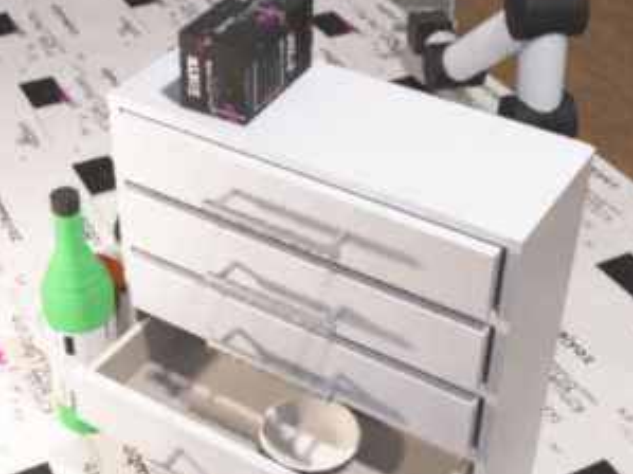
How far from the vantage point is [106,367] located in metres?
1.170

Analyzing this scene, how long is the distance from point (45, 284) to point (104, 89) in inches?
30.28

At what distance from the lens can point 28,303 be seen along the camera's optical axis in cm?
145.5

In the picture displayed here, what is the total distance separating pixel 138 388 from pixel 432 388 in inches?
13.74

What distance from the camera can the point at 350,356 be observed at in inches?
41.31

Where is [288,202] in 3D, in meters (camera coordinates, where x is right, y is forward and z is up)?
(-0.024, 0.988, 0.030)

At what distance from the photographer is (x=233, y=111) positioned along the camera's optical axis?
1011 millimetres

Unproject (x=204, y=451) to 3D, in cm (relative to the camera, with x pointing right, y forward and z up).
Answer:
(-10.6, 107.9, -20.1)

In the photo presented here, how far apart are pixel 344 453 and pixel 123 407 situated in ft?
0.719

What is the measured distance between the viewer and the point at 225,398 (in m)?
1.199

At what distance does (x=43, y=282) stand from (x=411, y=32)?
0.881 metres

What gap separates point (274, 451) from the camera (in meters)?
1.129

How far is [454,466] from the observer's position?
44.72 inches

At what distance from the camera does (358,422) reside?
1179mm

